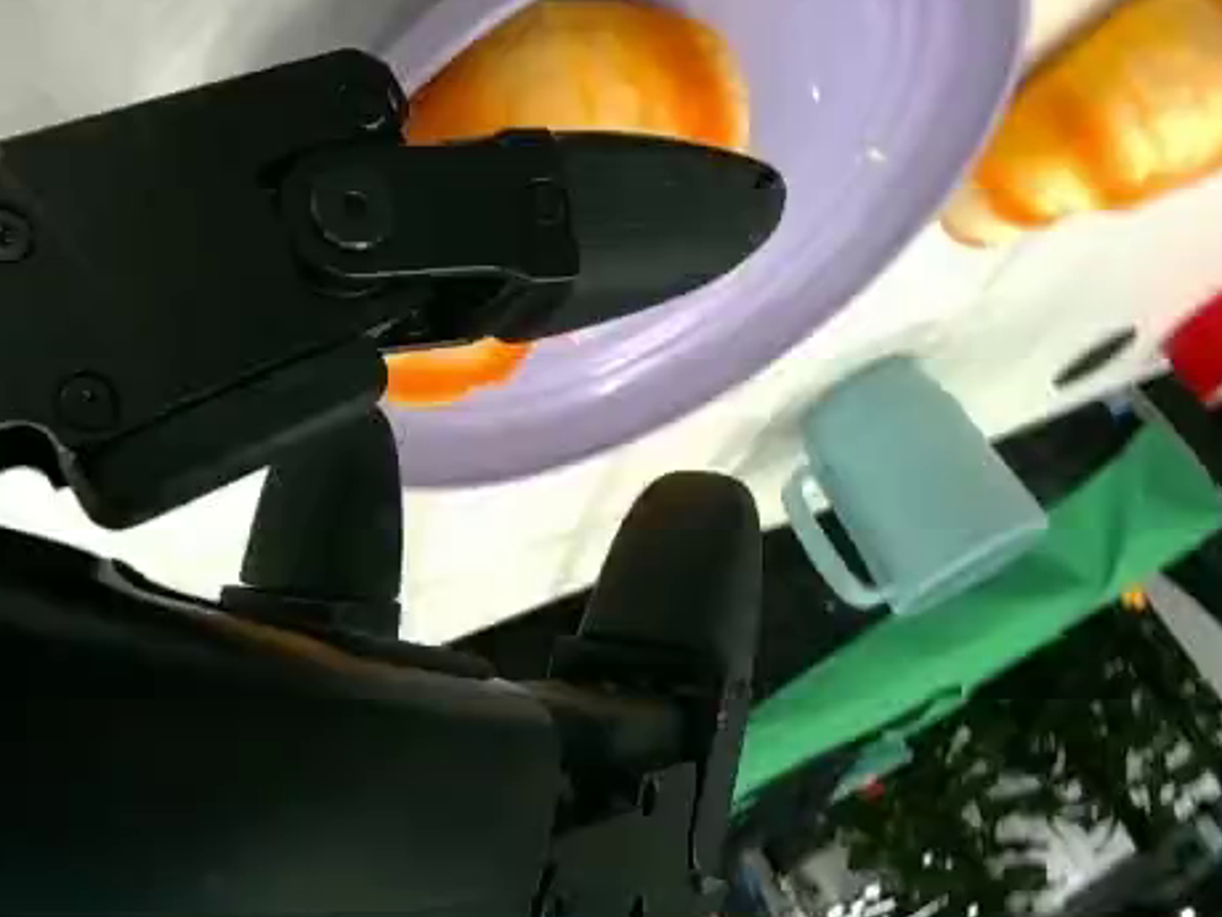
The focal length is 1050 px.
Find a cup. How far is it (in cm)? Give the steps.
Position in the image: (931, 503)
Opposite edges: (813, 562), (977, 430)
Size in pixels = √((977 − 813)² + (562 − 430)²) = 211 px
Actual size ≈ 9.3 cm
Depth = focal length × actual size ÷ size in pixels = 1050 × 9.3 ÷ 211 = 46.3 cm
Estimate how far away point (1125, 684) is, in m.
3.218
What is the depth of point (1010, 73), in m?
0.255
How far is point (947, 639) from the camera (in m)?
0.913
